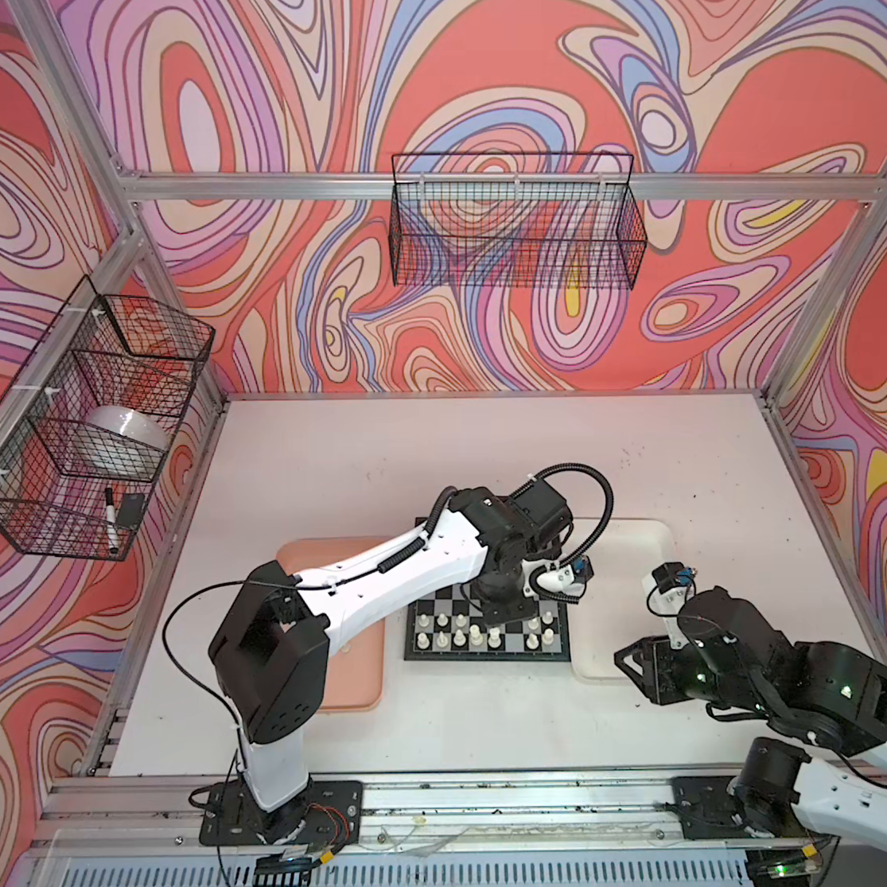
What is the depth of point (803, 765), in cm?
65.2
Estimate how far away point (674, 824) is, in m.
0.745
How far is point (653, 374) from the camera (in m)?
1.262
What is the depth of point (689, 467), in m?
1.129
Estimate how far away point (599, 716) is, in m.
0.828
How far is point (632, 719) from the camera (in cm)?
83.0
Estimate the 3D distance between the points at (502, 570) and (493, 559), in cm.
3.0
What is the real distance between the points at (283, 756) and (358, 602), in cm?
22.1
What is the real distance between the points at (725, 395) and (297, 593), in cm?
108.8
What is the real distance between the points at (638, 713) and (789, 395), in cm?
78.0
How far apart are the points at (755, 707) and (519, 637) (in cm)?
38.3
